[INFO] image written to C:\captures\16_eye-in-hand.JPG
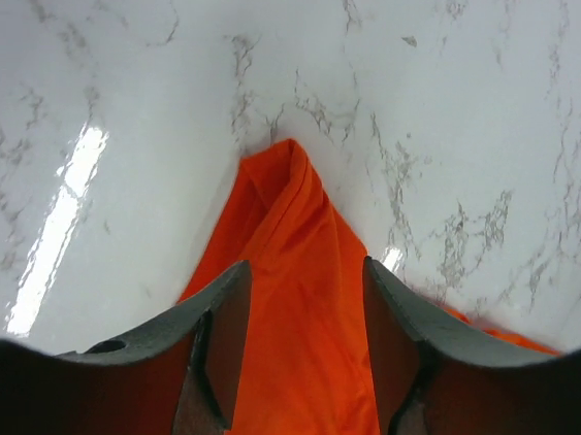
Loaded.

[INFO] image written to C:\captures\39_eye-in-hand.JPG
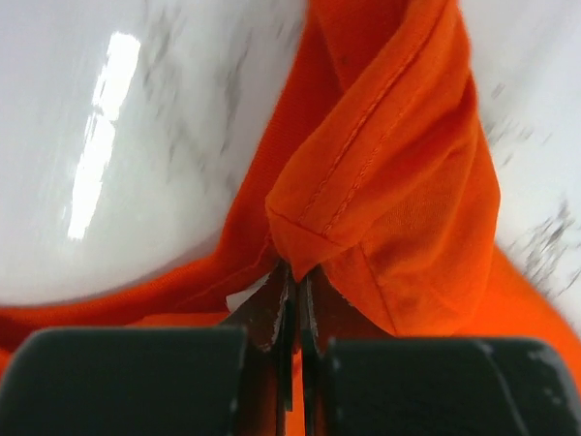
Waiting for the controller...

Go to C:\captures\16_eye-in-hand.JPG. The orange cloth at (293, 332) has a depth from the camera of 0.280 meters.
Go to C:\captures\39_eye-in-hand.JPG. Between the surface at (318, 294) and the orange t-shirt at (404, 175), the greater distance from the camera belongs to the orange t-shirt at (404, 175).
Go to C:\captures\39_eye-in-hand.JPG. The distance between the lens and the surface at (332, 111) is 0.117 meters.
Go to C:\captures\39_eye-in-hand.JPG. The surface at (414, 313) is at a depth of 0.161 meters.
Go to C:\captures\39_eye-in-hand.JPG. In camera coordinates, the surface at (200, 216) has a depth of 0.136 meters.
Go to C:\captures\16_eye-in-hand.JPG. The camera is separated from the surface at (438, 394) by 0.063 meters.
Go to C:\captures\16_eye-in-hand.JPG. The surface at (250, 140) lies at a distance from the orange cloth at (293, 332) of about 0.134 meters.
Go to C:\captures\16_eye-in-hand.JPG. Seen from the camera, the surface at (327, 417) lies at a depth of 0.313 meters.
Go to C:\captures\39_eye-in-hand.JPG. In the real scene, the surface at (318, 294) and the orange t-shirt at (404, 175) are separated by 0.056 meters, point to point.
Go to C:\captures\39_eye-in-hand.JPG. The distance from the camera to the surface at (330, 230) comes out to 0.126 meters.
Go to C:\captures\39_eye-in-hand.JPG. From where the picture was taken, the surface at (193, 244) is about 0.140 meters away.
